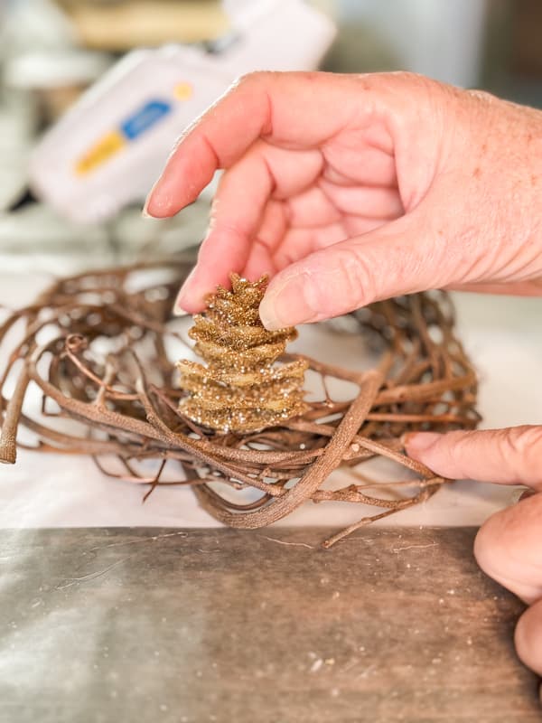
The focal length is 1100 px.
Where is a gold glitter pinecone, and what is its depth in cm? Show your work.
Pixel: (240, 366)
Opposite edges: (231, 274), (247, 431)
Size in pixels = √((247 - 231)² + (431 - 274)²) = 158 px
Real size ≈ 5.2 cm
Distance = focal length · real size / size in pixels = 1100 · 5.2 / 158 = 36.2 cm
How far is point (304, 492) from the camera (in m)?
0.34
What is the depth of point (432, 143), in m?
0.39
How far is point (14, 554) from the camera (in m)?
0.36
